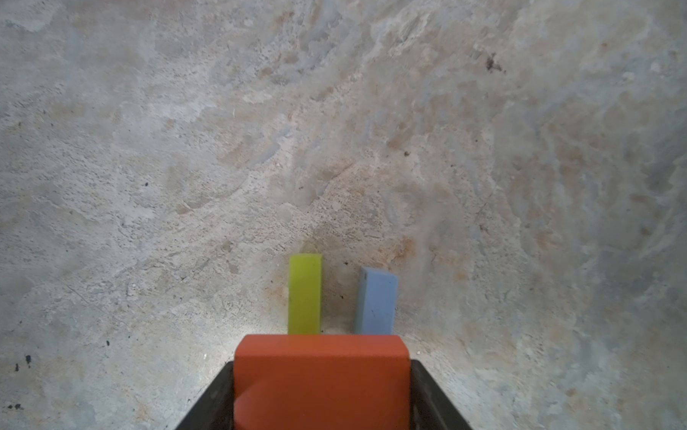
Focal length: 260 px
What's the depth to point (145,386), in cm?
13.6 cm
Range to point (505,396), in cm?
14.6 cm
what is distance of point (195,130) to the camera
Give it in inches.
6.0 in
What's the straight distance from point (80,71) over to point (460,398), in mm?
294 mm
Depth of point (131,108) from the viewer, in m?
0.152 m
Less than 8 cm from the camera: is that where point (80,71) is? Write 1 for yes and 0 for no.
0
